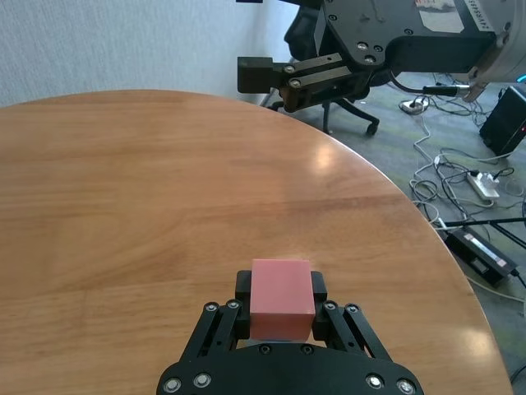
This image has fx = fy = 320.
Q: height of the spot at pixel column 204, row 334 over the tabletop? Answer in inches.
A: About 3.9 in.
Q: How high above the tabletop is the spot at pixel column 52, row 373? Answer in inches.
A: About 0.0 in.
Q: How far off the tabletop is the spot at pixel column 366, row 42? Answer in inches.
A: About 6.8 in.
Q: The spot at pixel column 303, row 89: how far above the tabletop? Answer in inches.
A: About 6.1 in.
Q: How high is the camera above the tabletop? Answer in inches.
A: About 9.0 in.
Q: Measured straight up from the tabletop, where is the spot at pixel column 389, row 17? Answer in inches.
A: About 7.1 in.
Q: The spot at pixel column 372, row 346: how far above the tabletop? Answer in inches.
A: About 4.3 in.
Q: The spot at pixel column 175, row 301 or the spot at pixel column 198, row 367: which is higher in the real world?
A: The spot at pixel column 198, row 367.
